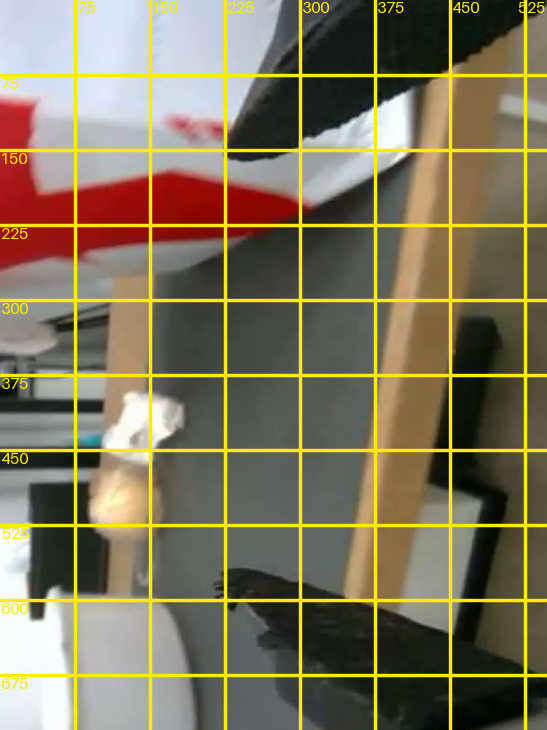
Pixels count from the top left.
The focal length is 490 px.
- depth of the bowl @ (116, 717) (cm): 39.7
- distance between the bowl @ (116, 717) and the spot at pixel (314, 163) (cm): 44.1
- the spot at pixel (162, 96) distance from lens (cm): 21.2
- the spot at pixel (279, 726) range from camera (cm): 32.3
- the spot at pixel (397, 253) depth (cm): 25.1
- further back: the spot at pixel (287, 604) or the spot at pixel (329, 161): spot at pixel (329, 161)
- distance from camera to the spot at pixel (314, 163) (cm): 23.8
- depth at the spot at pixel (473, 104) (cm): 23.4
